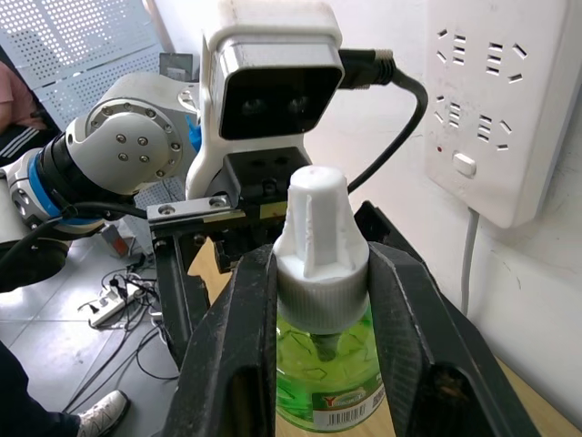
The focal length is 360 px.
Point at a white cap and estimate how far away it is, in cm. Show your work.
Location: (322, 252)
Endpoints: (321, 167), (321, 333)
Apparent size = 333 - 167 = 166 px
Physical size: about 4.4 cm
Distance from the camera = focal length * physical size / apparent size = 360 * 4.4 / 166 = 9.5 cm
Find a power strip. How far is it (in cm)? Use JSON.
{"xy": [110, 304], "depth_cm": 142.6}
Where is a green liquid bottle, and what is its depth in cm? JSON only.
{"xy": [330, 387], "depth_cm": 10.8}
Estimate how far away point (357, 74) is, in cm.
14.2
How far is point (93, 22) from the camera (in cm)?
100.6
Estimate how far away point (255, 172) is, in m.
0.15
